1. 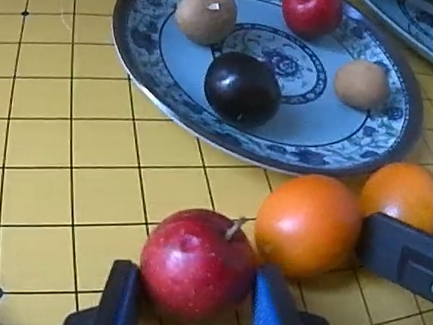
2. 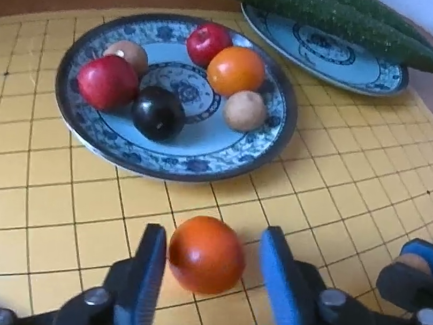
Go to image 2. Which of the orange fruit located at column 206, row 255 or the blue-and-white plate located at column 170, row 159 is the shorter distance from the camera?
The orange fruit.

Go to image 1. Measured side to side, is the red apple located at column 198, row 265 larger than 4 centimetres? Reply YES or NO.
NO.

